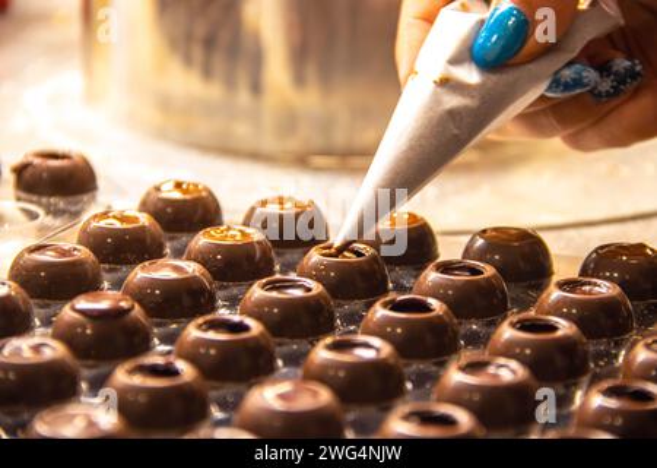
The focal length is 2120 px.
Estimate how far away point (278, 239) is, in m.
0.75
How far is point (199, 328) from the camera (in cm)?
62.5
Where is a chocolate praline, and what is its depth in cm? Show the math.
Pixel: (291, 411)
Opposite edges: (238, 408), (342, 414)
Apparent size = √((342 − 238)² + (414 − 408)²) = 104 px
Real size ≈ 2.8 cm
Depth = focal length × real size / apparent size = 2120 × 2.8 / 104 = 57.1 cm
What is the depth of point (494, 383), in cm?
59.2
